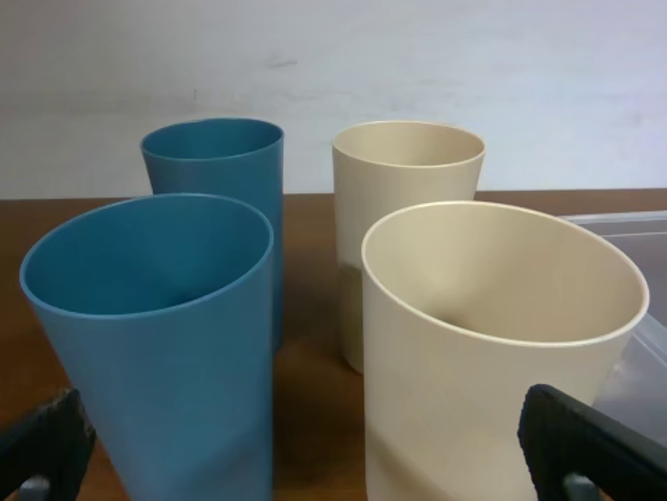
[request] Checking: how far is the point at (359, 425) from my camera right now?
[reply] ~296 millimeters
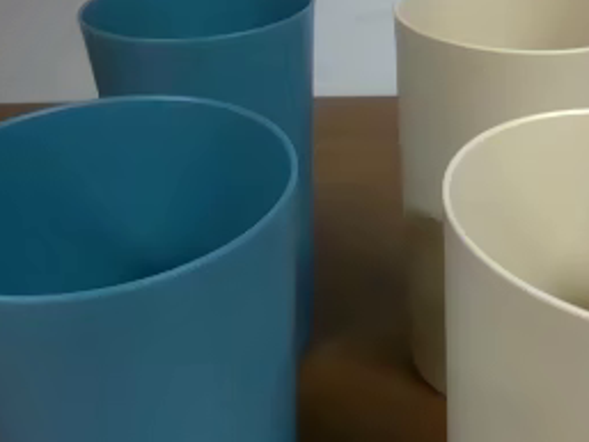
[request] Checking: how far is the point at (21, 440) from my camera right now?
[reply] ~156 millimeters
